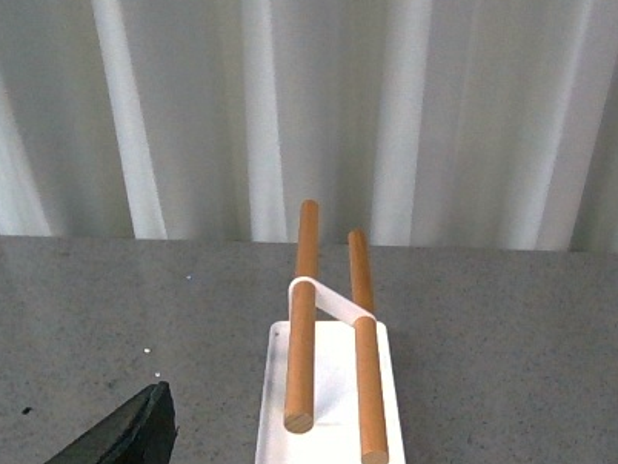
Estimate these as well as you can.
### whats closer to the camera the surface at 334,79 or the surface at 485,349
the surface at 485,349

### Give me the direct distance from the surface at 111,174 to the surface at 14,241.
13.7 cm

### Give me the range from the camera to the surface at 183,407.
48.7 cm

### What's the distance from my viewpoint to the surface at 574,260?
70.7 cm

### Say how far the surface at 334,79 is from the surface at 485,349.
32.0 cm

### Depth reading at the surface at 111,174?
75.4 cm

